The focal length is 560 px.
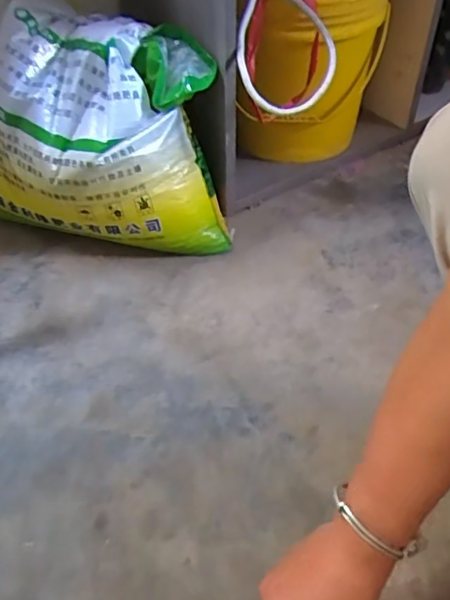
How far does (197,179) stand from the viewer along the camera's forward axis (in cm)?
77.4

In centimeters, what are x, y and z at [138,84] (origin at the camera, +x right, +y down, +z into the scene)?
(-10.6, -26.4, 67.0)

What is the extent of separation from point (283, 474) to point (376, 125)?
704 millimetres

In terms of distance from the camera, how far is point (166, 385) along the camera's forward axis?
0.66 metres

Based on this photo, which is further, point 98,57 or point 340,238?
point 340,238

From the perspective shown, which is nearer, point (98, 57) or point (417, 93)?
point (98, 57)

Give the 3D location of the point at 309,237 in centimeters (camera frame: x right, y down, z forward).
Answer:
(12.6, -9.4, 83.3)

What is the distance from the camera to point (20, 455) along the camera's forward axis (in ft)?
1.95

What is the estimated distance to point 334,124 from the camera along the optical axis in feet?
2.91

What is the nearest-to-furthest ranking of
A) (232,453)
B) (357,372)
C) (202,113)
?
1. (232,453)
2. (357,372)
3. (202,113)

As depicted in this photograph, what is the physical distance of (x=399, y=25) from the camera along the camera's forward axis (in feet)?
2.85

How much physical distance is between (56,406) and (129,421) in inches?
3.52

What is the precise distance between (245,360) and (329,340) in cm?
11.1

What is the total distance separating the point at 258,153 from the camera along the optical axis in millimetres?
955

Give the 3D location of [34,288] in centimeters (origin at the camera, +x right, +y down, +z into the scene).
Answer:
(-26.7, -1.6, 77.2)

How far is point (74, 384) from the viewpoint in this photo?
0.66 m

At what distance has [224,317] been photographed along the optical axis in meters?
0.73

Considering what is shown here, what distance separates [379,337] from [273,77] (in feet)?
1.27

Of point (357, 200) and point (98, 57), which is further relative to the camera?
point (357, 200)

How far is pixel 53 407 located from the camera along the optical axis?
2.100 ft

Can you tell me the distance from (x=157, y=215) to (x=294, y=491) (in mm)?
395

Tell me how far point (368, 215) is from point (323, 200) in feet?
0.24

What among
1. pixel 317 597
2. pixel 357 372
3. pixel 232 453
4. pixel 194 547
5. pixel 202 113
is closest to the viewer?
pixel 317 597
